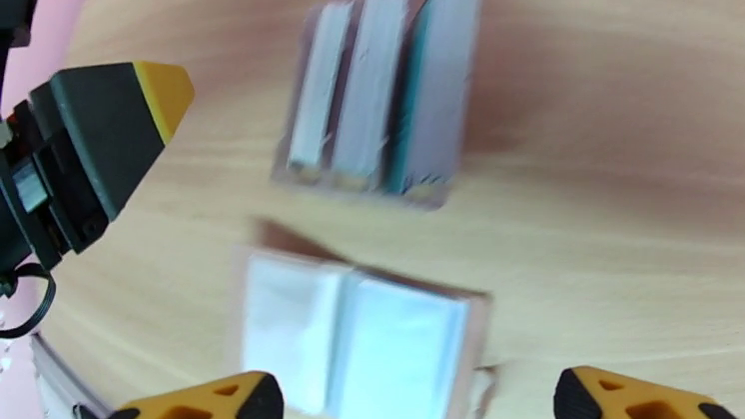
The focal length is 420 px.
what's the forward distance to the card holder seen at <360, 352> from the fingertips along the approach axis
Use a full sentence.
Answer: Depth-wise, along the approach, the card holder seen at <360, 352> lies in front of the fingers by 4.1 inches.
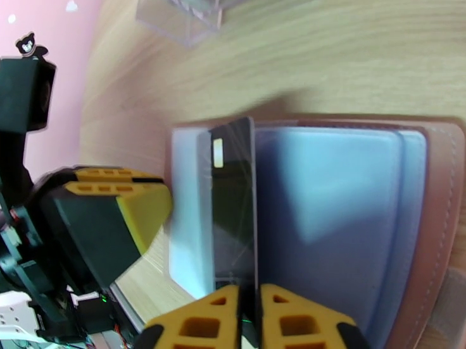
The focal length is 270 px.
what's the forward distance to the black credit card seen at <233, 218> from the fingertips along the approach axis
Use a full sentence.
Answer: Depth-wise, along the approach, the black credit card seen at <233, 218> lies in front of the fingers by 0.7 inches.
